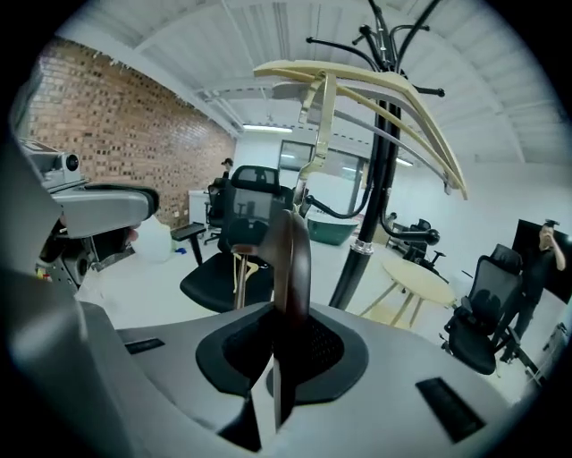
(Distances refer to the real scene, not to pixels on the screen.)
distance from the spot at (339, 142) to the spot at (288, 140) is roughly 7.0 feet
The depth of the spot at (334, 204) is 18.8 feet.
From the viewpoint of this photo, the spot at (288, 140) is 16.9 feet away.
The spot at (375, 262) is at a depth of 11.2 feet.
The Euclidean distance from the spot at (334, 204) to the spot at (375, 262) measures 10.3 feet.
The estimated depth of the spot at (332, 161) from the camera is 17.3 feet.
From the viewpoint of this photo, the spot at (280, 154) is 17.5 feet away.
